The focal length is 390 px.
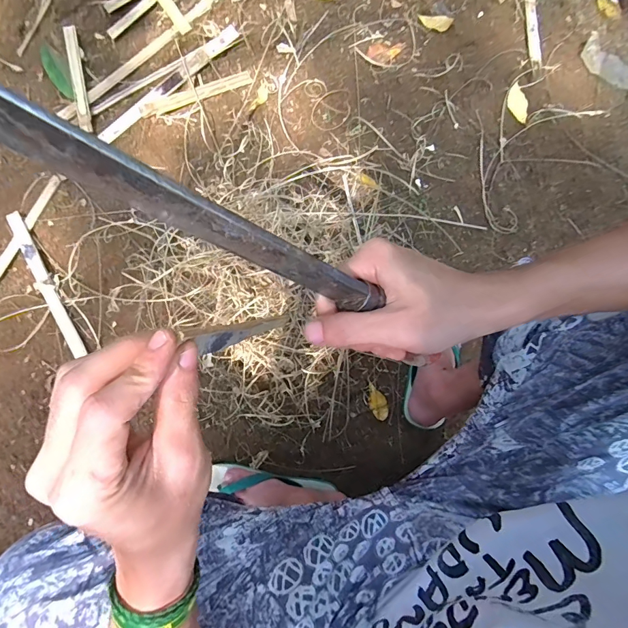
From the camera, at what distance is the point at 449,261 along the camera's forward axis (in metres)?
0.841

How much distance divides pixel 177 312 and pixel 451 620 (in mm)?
663

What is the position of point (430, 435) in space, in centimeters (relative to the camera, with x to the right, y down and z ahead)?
(22.9, 23.9, 76.3)

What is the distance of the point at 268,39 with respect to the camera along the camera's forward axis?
863 millimetres

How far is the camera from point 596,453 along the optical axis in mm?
386

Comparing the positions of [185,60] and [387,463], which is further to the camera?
[185,60]

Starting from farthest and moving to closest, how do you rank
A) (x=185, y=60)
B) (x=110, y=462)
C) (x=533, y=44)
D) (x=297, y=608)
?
1. (x=533, y=44)
2. (x=185, y=60)
3. (x=297, y=608)
4. (x=110, y=462)

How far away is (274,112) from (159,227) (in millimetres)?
363

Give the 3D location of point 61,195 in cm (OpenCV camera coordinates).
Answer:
(-54.5, -25.5, 83.5)

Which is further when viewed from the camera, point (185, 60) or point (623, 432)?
point (185, 60)

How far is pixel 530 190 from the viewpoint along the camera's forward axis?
0.852 m

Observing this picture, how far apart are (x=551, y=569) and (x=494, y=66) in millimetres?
1045

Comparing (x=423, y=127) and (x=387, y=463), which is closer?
(x=387, y=463)

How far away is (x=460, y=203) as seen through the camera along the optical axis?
85.3 centimetres

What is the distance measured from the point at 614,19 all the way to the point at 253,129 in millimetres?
959

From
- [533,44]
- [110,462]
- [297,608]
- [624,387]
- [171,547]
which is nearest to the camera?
[110,462]

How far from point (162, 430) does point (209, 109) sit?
0.832 metres

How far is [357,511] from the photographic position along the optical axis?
1.630 ft

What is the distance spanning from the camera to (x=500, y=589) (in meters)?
0.300

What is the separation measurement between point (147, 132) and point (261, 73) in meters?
0.284

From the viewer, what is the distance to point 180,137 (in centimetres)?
84.0

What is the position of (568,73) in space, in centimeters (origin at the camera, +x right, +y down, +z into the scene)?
(60.3, -57.1, 91.8)

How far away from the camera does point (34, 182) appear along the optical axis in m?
0.845
